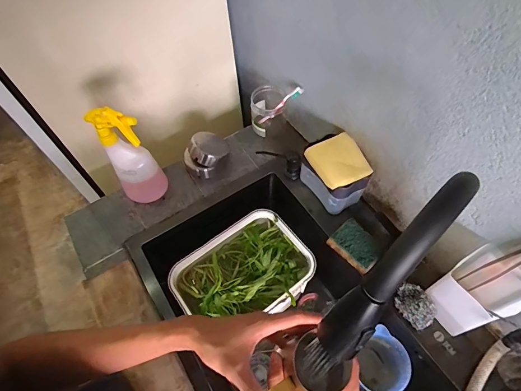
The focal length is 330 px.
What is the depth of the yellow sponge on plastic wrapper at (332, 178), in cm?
71.3
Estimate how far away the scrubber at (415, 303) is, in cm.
60.2
